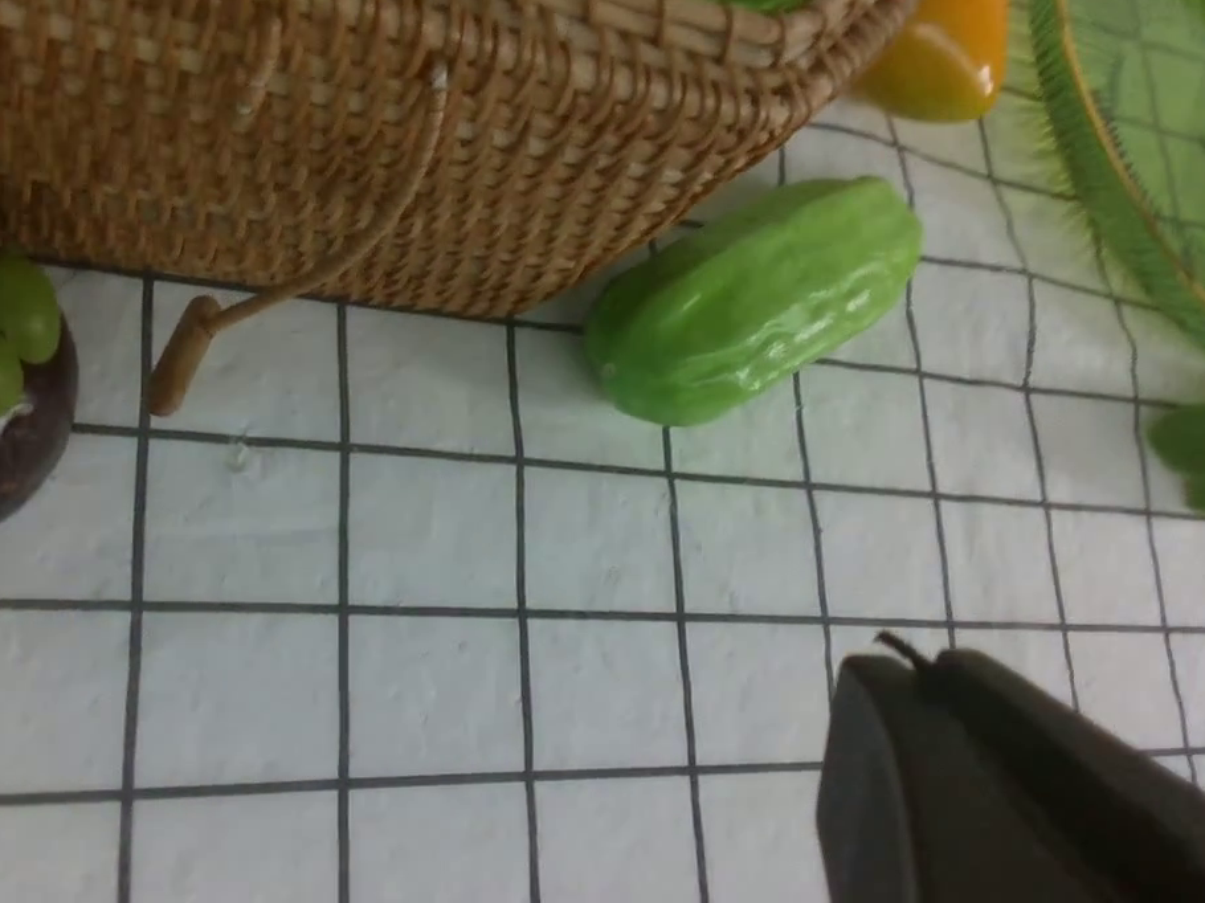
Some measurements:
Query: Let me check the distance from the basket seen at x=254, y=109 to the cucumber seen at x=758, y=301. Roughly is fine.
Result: That's roughly 16 cm.
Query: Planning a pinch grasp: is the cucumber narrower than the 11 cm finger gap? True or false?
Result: true
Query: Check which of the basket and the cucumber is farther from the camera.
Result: My answer is the cucumber.
